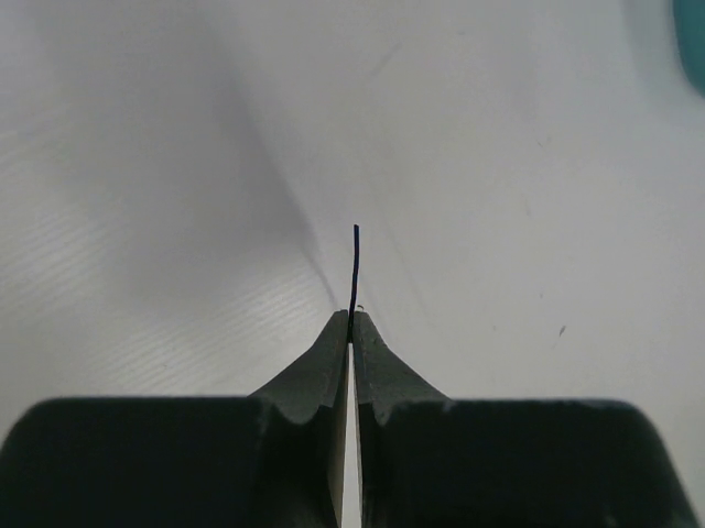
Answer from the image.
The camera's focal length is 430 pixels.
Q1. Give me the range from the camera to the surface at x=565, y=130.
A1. 20.7 cm

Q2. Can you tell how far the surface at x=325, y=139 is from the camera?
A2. 17.5 cm

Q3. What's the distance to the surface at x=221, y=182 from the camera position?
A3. 16.9 cm

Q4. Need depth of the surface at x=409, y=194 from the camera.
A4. 19.3 cm

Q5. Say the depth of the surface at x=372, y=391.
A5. 7.9 cm

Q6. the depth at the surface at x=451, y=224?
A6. 20.5 cm

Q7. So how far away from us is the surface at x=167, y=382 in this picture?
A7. 19.0 cm

